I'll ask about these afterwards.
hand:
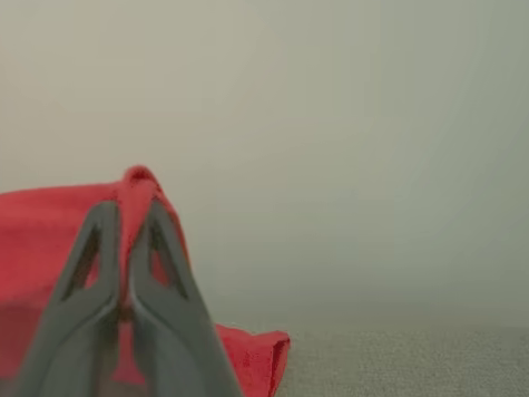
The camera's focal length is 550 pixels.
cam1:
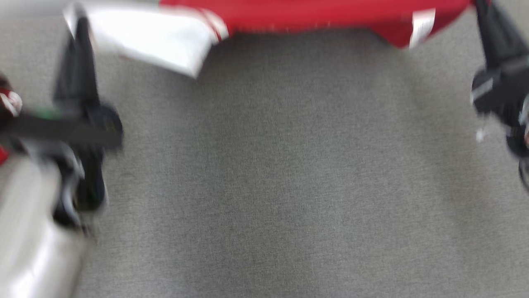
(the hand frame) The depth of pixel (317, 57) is 44.6cm.
